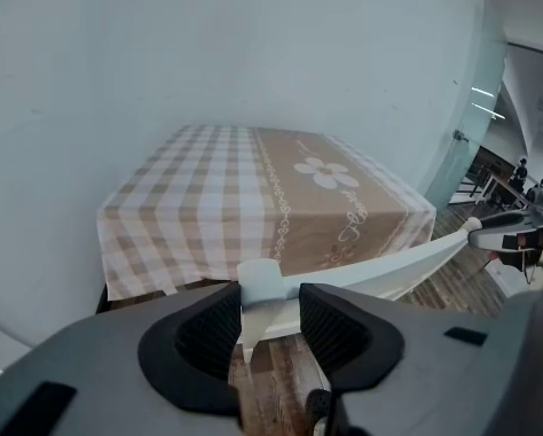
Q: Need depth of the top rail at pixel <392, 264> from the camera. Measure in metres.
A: about 0.135 m
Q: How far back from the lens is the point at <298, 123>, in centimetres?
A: about 80.9 cm
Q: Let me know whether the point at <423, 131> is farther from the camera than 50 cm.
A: yes
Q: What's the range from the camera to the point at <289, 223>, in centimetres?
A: about 31.0 cm
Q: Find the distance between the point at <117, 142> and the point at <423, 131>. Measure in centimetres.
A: about 201.8 cm
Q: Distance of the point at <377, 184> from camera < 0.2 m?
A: no
